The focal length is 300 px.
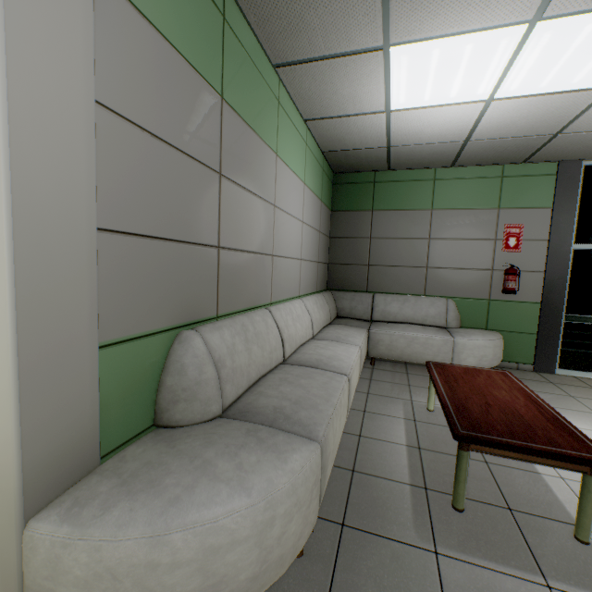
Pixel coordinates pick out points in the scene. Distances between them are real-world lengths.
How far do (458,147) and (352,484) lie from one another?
14.6 feet

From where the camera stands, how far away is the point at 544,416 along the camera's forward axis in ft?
6.80

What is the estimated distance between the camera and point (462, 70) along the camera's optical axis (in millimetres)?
2619

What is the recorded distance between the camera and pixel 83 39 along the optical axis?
1.09 metres

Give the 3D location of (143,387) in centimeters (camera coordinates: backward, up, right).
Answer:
(-152, -47, -78)

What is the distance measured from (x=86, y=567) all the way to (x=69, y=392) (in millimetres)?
570

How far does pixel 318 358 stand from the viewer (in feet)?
9.36

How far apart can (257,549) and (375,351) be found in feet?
12.5

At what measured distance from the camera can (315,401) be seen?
6.35 ft

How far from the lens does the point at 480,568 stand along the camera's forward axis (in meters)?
1.51

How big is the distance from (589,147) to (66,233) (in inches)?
232

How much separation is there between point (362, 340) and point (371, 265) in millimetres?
2071

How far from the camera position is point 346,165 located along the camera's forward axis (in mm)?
5078

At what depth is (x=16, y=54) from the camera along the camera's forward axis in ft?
2.97

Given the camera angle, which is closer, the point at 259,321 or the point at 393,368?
the point at 259,321

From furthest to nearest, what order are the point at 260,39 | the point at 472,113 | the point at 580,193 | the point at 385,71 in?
the point at 580,193 > the point at 472,113 > the point at 385,71 > the point at 260,39

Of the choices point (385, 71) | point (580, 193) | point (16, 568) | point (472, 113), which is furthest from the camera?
point (580, 193)

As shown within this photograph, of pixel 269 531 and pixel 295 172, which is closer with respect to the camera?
pixel 269 531

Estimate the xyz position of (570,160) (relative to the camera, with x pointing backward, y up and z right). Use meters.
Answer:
(-4.47, 2.05, 4.14)

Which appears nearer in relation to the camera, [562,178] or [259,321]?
[259,321]

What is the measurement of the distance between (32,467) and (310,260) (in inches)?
149

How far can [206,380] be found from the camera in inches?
64.4

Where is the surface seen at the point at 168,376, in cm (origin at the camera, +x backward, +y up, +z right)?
(-157, -43, -68)
